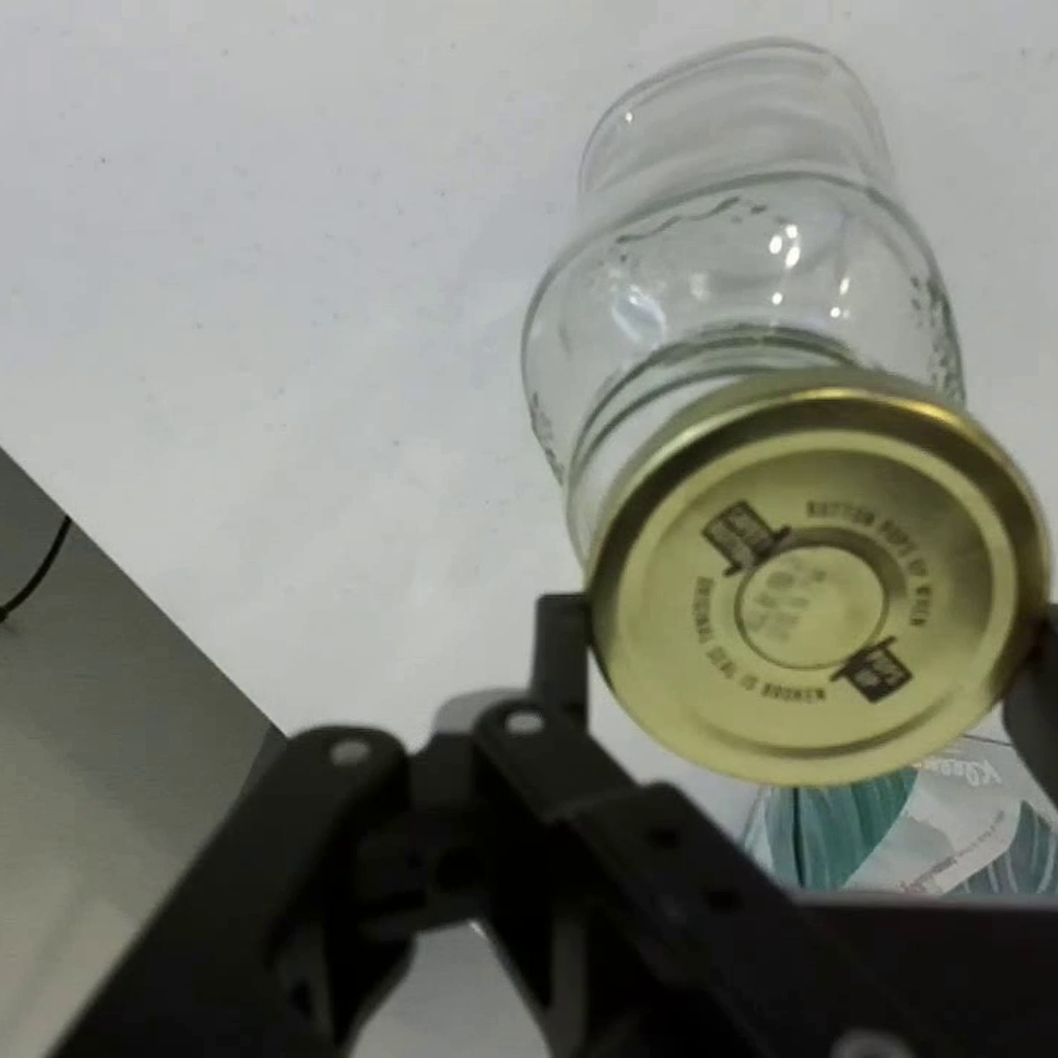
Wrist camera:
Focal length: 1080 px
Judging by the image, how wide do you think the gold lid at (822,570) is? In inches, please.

2.6 in

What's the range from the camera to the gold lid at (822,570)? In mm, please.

155 mm

